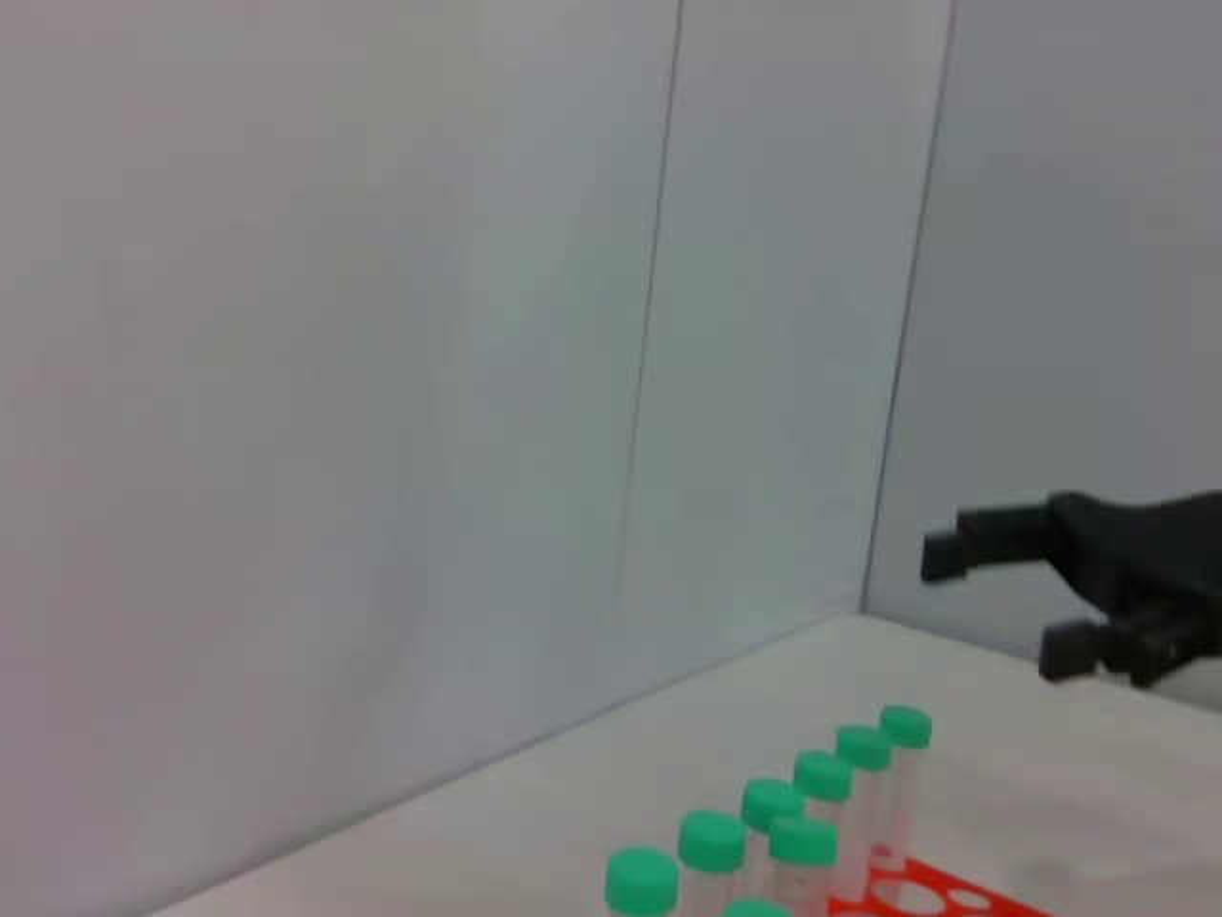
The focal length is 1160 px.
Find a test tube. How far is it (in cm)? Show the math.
Pixel: (642, 877)
Endpoints: (606, 882), (678, 882)
Apparent size = 678 − 606 = 72 px
Actual size ≈ 2.0 cm
Distance from the camera = focal length × actual size ÷ apparent size = 1160 × 2.0 ÷ 72 = 32.2 cm
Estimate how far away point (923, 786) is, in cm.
69.3
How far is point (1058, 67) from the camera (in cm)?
95.4
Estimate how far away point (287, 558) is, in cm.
51.6
